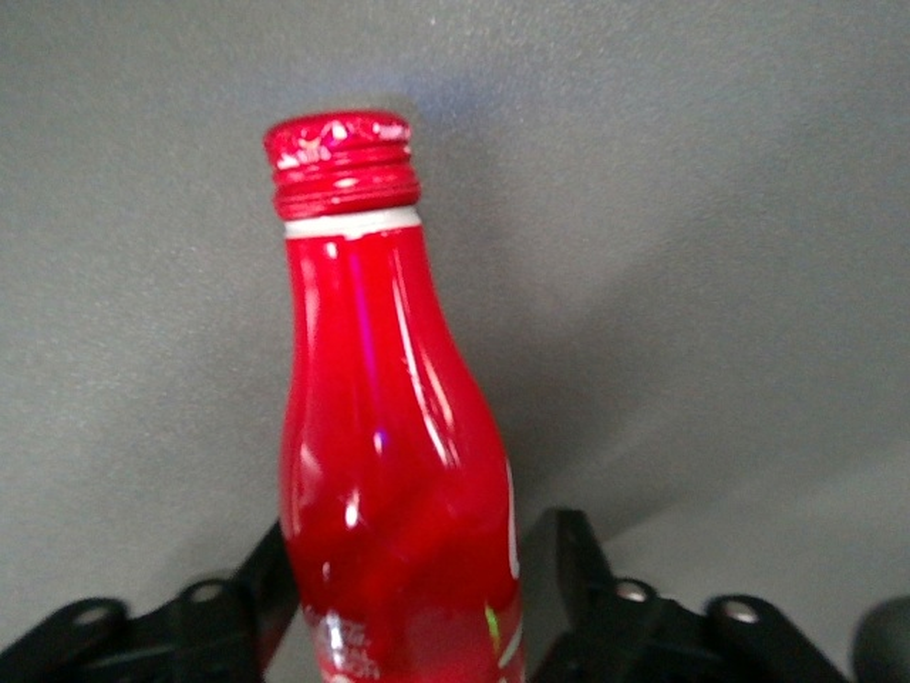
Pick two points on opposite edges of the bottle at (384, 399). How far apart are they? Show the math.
True size ≈ 4.4 cm
Endpoints: (287, 408), (480, 392)
Size in the image = √((480 - 287)² + (408 - 392)²) = 194 px
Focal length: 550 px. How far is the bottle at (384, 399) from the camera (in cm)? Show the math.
Depth = focal length × true size / size in the image = 550 × 4.4 / 194 = 12.5 cm
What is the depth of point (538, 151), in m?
0.137
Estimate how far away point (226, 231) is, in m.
0.141
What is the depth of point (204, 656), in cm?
7.6
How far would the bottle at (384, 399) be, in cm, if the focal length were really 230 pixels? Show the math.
Depth = focal length × true size / size in the image = 230 × 4.4 / 194 = 5.2 cm
